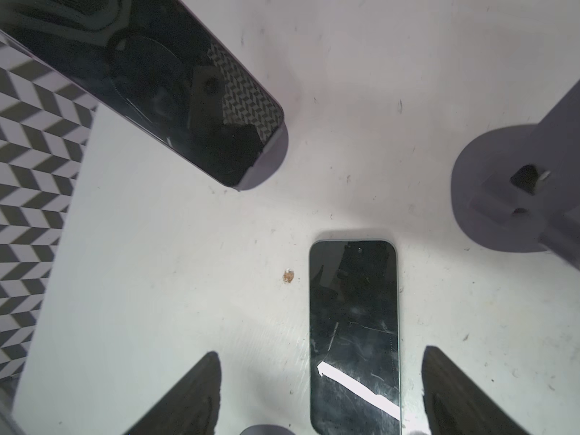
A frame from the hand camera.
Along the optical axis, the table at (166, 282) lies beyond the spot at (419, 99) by 8.0 cm.
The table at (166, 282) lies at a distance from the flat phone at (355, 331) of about 20.3 cm.
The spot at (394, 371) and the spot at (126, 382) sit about 28.7 cm from each other.
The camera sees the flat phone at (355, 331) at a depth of 18.2 cm.
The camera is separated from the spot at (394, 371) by 16.7 cm.
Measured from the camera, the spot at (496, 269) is 15.5 cm away.
